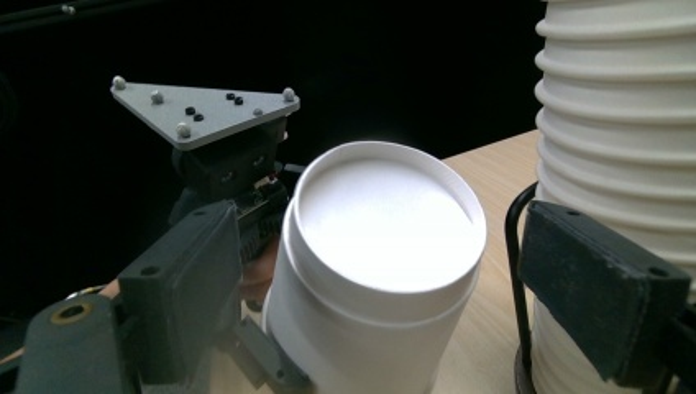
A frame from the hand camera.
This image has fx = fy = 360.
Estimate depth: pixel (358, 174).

~12.0cm

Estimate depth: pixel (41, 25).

~87.3cm

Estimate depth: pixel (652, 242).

~12.3cm

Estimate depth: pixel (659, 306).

~6.1cm

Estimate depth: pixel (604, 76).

~11.3cm

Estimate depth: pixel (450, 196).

~12.1cm

